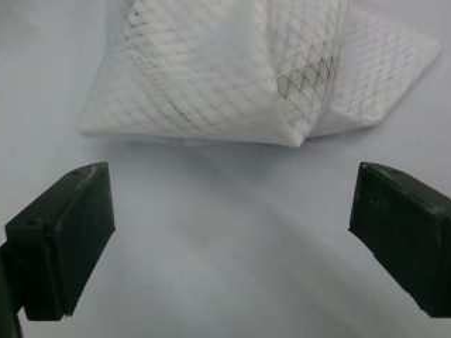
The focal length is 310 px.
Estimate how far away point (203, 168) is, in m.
0.163
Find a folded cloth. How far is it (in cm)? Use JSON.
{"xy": [248, 69], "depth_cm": 11.7}
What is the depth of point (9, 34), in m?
0.244
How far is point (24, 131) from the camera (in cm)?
19.0
